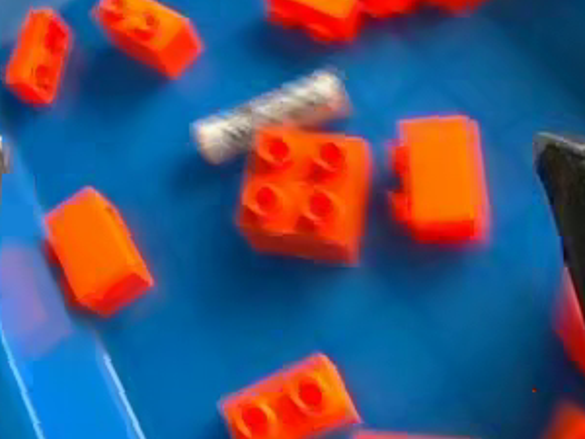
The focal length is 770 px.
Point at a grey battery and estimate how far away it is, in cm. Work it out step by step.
Position in the image: (312, 100)
Endpoints: (197, 144), (343, 89)
Size in the image = sqrt((343 - 197)^2 + (144 - 89)^2) = 156 px
Actual size: about 4.6 cm
Depth = focal length * actual size / size in the image = 770 * 4.6 / 156 = 22.7 cm
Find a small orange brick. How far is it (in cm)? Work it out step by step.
Position in the image: (301, 402)
Endpoints: (232, 436), (343, 384)
Size in the image = sqrt((343 - 232)^2 + (436 - 384)^2) = 123 px
Actual size: about 3.0 cm
Depth = focal length * actual size / size in the image = 770 * 3.0 / 123 = 18.8 cm
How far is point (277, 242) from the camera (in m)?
0.21
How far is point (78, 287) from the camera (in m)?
0.21
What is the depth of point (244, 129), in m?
0.23
